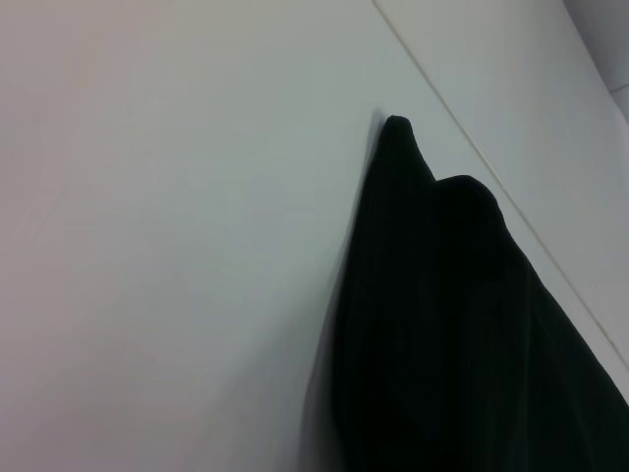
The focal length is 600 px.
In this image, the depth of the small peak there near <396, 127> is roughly 30.8 cm.
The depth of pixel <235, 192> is 20.4 cm.
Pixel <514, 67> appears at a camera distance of 54.2 cm.
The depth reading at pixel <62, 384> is 13.8 cm.
